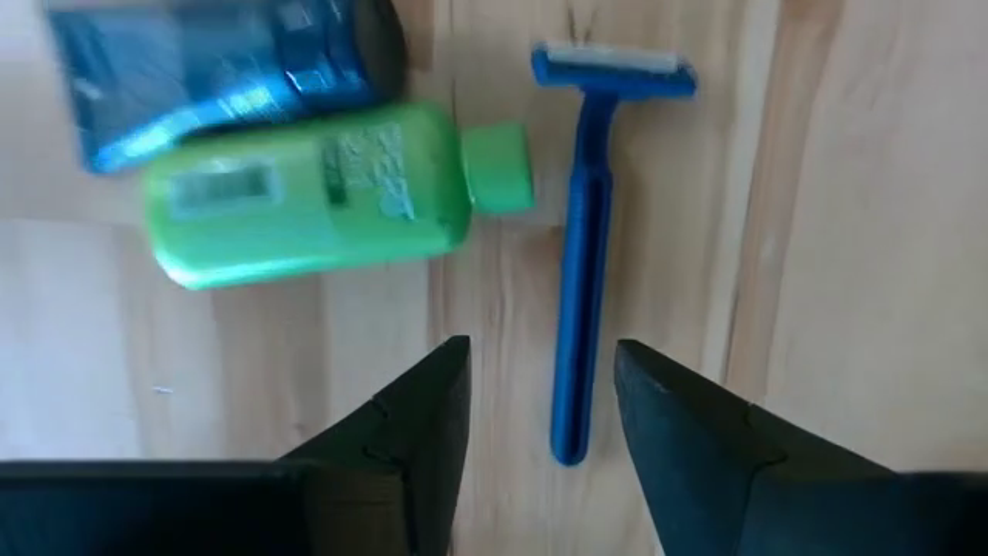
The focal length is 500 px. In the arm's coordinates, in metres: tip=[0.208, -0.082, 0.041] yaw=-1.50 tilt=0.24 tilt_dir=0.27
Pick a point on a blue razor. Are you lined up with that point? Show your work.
Blue razor: at (579, 249)
Spot straight below the gripper: (538, 334)
Error right in the picture ~ 0.011 m
Error up in the picture ~ 0.025 m
Picture right, in the arm's axes = (cos(yaw), sin(yaw)) = (cos(-1.50), sin(-1.50)) = (0.071, -0.997)
Picture up, in the arm's axes = (-sin(yaw), cos(yaw)) = (0.997, 0.071)
Move = error right * picture right + error up * picture up = 0.011 * (0.071, -0.997) + 0.025 * (0.997, 0.071) = (0.026, -0.009) m
Target = tip + move = (0.208, -0.082) + (0.026, -0.009) = (0.234, -0.091) m
Distance to move = sqrt(0.026**2 + (-0.009)**2) = 0.028 m
Lined up (within 0.02 m)? 0.028 >= 0.02, so no
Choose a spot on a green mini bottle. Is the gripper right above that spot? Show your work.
Green mini bottle: at (332, 192)
Spot straight below the gripper: (538, 334)
Error right in the picture ~ -0.049 m
Error up in the picture ~ 0.040 m
Picture right, in the arm's axes = (cos(yaw), sin(yaw)) = (cos(-1.50), sin(-1.50)) = (0.071, -0.997)
Picture up, in the arm's axes = (-sin(yaw), cos(yaw)) = (0.997, 0.071)
Move = error right * picture right + error up * picture up = -0.049 * (0.071, -0.997) + 0.040 * (0.997, 0.071) = (0.036, 0.052) m
Target = tip + move = (0.208, -0.082) + (0.036, 0.052) = (0.244, -0.030) m
Distance to move = sqrt(0.036**2 + 0.052**2) = 0.063 m
Lined up (within 0.02 m)? 0.063 >= 0.02, so no
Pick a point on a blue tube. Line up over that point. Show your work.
Blue tube: at (218, 70)
Spot straight below the gripper: (538, 334)
Error right in the picture ~ -0.075 m
Error up in the picture ~ 0.068 m
Picture right, in the arm's axes = (cos(yaw), sin(yaw)) = (cos(-1.50), sin(-1.50)) = (0.071, -0.997)
Picture up, in the arm's axes = (-sin(yaw), cos(yaw)) = (0.997, 0.071)
Move = error right * picture right + error up * picture up = -0.075 * (0.071, -0.997) + 0.068 * (0.997, 0.071) = (0.062, 0.080) m
Target = tip + move = (0.208, -0.082) + (0.062, 0.080) = (0.270, -0.002) m
Distance to move = sqrt(0.062**2 + 0.080**2) = 0.101 m
Lined up before moving (within 0.02 m)? 0.101 >= 0.02, so no
